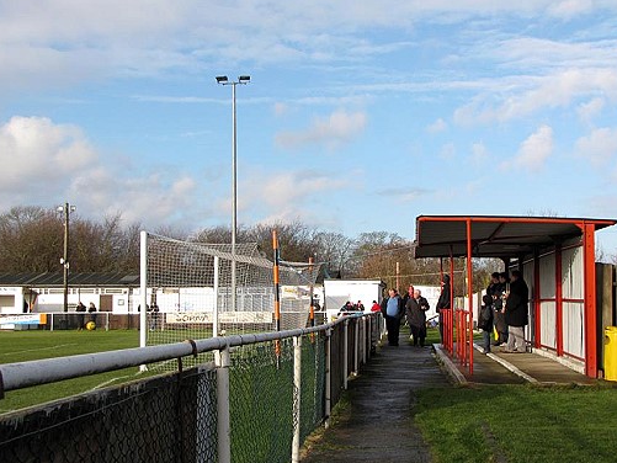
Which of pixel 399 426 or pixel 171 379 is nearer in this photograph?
pixel 171 379

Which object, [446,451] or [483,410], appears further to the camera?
[483,410]

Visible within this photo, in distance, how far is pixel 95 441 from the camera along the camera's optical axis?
8.76 feet

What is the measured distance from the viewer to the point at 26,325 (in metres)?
52.9

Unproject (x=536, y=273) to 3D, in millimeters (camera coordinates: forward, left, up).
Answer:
(21004, -5213, -973)

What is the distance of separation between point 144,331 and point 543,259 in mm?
10052

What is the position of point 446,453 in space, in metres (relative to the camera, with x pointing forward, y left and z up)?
(8.56, -1.28, -2.07)

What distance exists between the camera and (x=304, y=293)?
24.8 m

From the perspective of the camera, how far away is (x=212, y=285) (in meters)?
18.5

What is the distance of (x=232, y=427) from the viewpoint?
4.94 meters

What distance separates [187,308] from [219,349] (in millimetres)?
14919

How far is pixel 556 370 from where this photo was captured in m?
15.8

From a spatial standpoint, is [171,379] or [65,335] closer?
[171,379]

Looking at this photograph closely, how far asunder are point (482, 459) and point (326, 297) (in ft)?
131

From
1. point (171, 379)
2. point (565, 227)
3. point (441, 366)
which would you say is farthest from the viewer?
point (441, 366)

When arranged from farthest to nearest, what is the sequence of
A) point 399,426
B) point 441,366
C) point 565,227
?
point 441,366
point 565,227
point 399,426

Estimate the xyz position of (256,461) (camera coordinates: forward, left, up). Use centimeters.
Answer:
(589, 33, -146)

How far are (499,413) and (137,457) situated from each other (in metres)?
8.16

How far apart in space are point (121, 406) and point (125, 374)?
1361 cm

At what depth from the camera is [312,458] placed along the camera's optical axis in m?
8.62

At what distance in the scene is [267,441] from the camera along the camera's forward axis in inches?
250

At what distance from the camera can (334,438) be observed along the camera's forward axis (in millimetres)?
9766

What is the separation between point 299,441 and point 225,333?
32.6 ft
